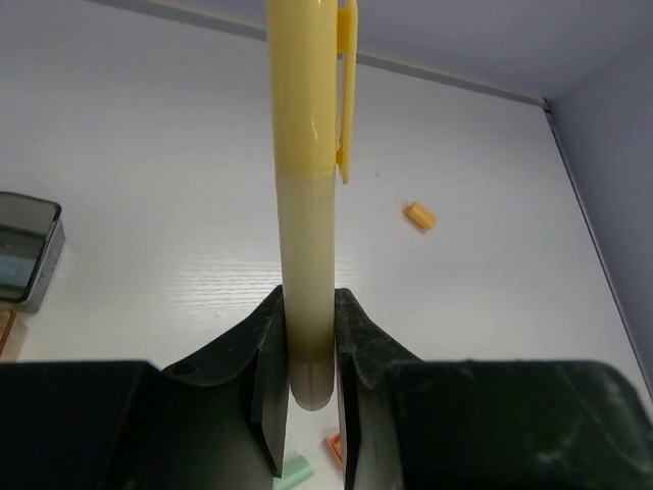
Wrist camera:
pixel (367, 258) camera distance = 19 in
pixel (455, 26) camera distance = 25 in
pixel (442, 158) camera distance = 24 in
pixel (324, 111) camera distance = 3 in
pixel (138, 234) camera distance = 15 in
